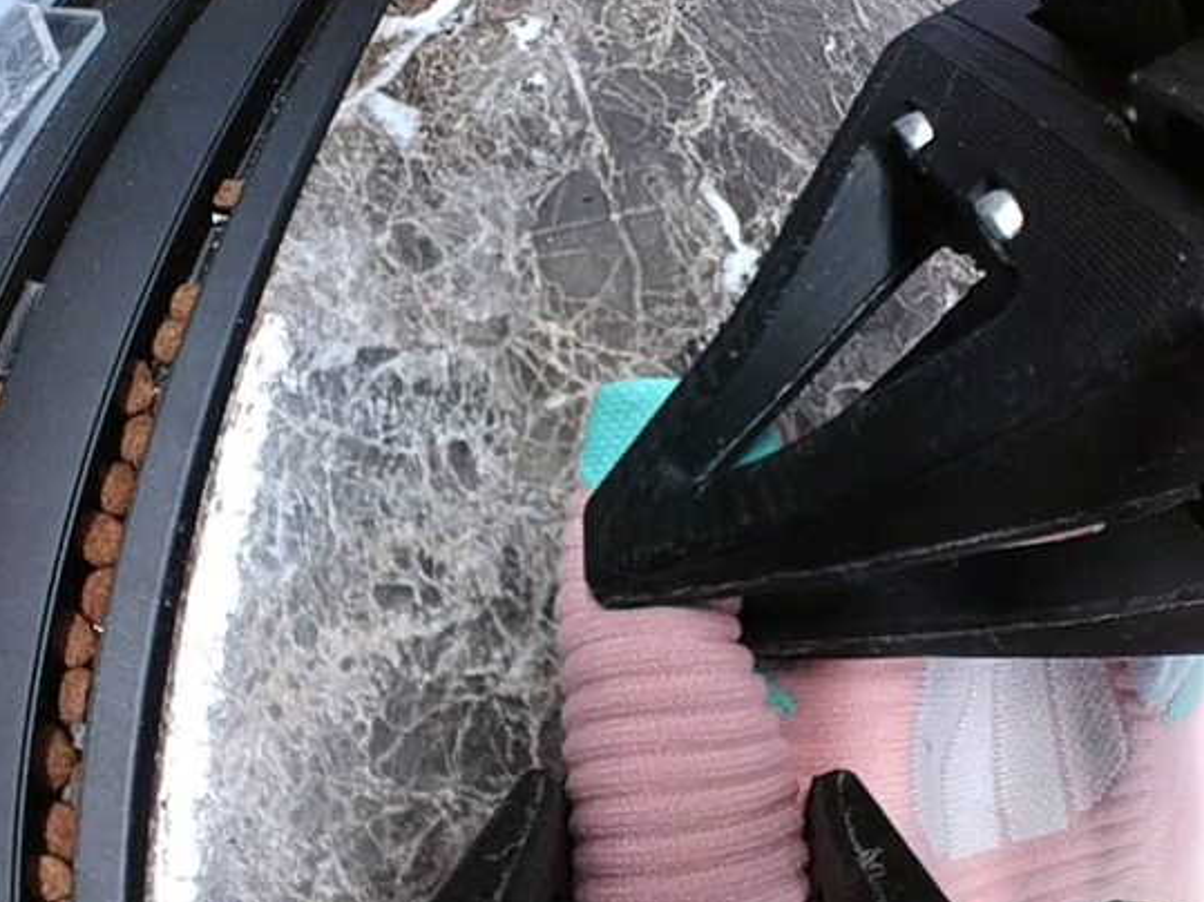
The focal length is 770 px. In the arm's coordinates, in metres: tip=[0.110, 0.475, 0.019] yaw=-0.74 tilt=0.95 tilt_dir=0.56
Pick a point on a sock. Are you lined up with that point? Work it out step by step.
Sock: pixel (1057, 787)
Where the gripper would land if it went straight down: (689, 806)
Gap right in the picture ≈ 0.072 m
Gap up in the picture ≈ -0.003 m
Picture right, in the arm's axes = (cos(yaw), sin(yaw)) = (cos(-0.74), sin(-0.74)) = (0.738, -0.674)
Picture up, in the arm's axes = (-sin(yaw), cos(yaw)) = (0.674, 0.738)
Move = gap right × picture right + gap up × picture up = 0.072 × (0.738, -0.674) + (-0.003) × (0.674, 0.738) = (0.051, -0.051) m
Goal = tip + move = (0.110, 0.475) + (0.051, -0.051) = (0.161, 0.424) m
Distance to move = √(0.051² + (-0.051)²) = 0.072 m
Lined up (within 0.02 m)? 0.072 ≥ 0.02, so no
